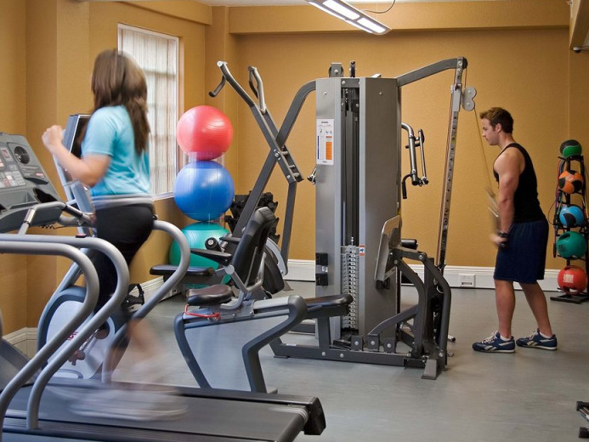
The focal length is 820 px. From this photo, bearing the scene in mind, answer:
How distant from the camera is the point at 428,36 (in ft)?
26.0

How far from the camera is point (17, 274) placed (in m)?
5.35

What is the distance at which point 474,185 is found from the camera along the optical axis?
7.95m

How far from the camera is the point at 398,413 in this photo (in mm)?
4191

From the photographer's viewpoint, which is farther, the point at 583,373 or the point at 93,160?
the point at 583,373

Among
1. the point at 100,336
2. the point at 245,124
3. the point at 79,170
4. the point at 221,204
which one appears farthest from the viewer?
the point at 245,124

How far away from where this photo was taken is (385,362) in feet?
16.6

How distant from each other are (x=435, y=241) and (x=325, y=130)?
3.18 m

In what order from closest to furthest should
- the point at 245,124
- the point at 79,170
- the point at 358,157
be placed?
the point at 79,170 → the point at 358,157 → the point at 245,124

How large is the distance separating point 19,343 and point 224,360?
1358 mm

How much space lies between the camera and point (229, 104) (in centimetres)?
823

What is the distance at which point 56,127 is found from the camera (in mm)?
2961

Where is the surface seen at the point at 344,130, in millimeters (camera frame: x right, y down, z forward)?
(323, -583, 5262)

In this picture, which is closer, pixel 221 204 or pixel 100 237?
pixel 100 237

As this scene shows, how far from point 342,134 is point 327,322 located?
120 centimetres

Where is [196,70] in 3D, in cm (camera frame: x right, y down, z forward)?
(-95, -147, 795)

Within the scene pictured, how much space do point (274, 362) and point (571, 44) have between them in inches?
160

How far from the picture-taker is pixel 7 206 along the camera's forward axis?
3196 mm

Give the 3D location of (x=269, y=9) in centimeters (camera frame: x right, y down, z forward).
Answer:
(-24, -208, 805)

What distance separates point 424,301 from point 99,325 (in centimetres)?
245

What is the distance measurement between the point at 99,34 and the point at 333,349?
3.06 meters

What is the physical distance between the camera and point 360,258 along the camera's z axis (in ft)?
17.1

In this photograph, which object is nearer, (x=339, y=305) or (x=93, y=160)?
(x=93, y=160)
